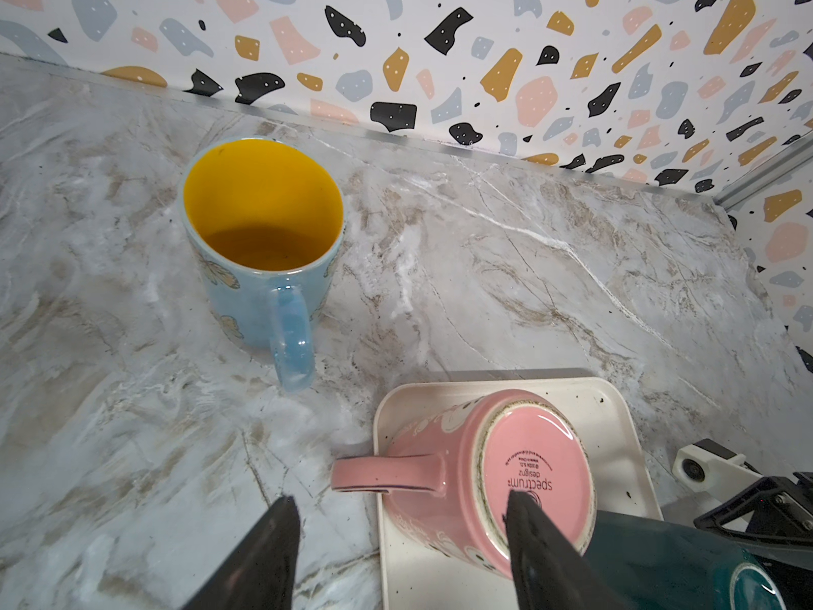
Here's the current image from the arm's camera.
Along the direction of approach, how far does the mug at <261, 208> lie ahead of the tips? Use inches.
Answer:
7.4 inches.
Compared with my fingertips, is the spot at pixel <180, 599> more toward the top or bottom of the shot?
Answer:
Bottom.
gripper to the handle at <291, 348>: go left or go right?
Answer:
Left.
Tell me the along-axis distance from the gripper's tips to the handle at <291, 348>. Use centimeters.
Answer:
9.4 centimeters.
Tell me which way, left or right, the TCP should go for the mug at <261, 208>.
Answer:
Left.
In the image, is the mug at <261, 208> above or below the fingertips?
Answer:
Above.
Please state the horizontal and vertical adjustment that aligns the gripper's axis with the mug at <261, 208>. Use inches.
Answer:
3.9 inches left / 1.8 inches up.
